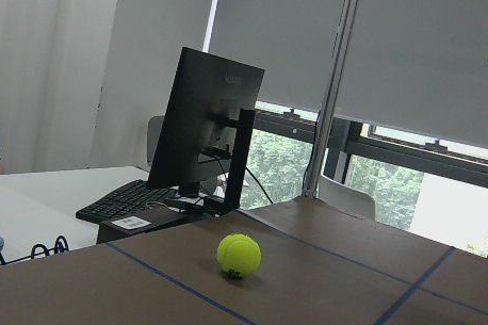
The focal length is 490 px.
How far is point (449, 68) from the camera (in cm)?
234.3
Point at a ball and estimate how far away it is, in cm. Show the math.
Position in the image: (240, 256)
Opposite edges: (239, 233), (239, 277)
Size in pixels = 277 - 233 = 44 px
Physical size ≈ 6.6 cm
Depth = focal length · physical size / size in pixels = 490 · 6.6 / 44 = 73.5 cm
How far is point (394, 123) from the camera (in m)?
2.462
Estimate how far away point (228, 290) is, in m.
0.728
